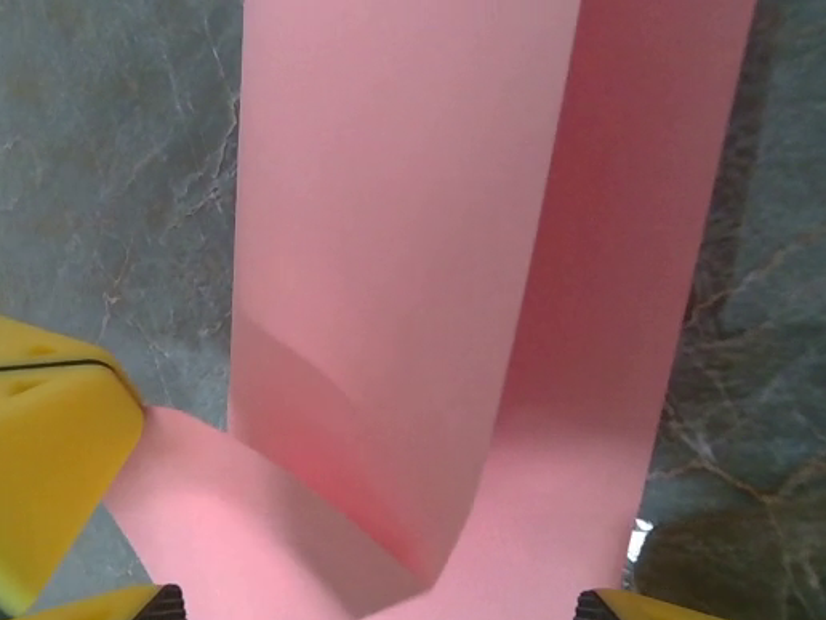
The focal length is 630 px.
**Question:** Sideways distance, fingertips to the paper located at (405, 241)?
**Answer:** right by 0.5 cm

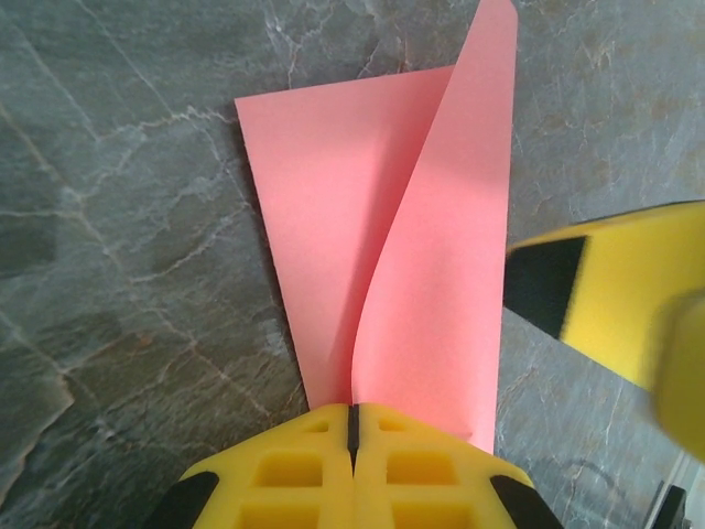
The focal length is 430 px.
**Question:** Sideways distance, fingertips to the paper located at (441, 254)?
(A) left by 2.1 cm (B) right by 2.1 cm
**Answer:** B

